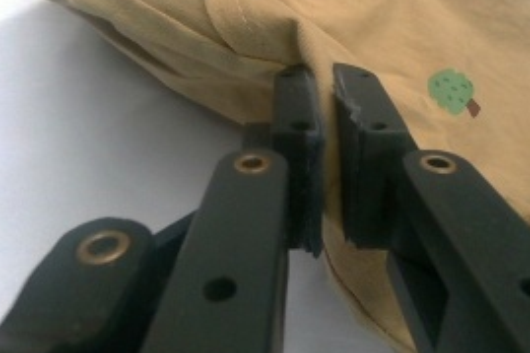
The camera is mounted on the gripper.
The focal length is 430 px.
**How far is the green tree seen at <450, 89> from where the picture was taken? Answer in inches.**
roughly 9.0 inches

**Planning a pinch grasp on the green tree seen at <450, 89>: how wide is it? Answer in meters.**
roughly 0.029 meters

